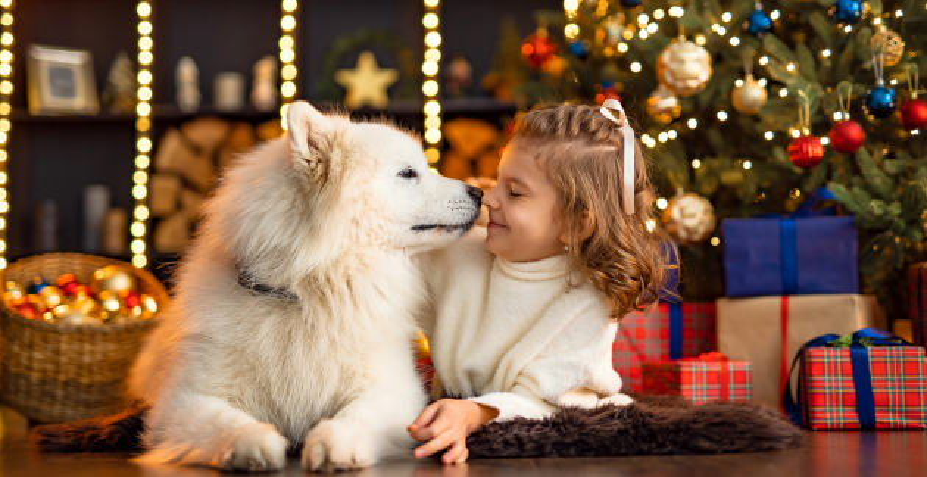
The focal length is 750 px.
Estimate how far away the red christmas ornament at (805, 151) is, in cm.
250.2
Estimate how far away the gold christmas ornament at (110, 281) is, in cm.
300.5
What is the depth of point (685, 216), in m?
2.707
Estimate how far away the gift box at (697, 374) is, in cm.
221.1
